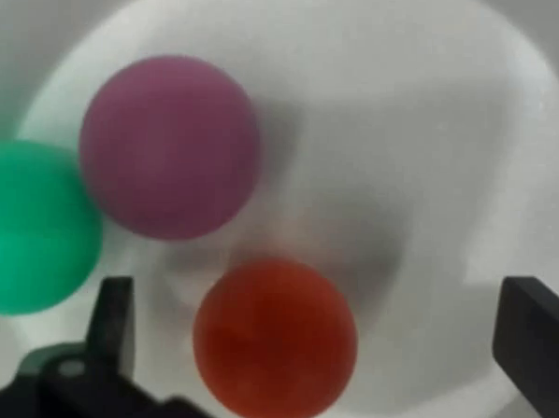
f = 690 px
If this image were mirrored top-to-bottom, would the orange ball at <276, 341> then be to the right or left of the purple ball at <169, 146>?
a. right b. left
a
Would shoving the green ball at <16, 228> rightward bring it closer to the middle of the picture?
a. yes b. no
a
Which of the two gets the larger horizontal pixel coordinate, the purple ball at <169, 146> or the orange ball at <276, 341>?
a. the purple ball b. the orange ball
b
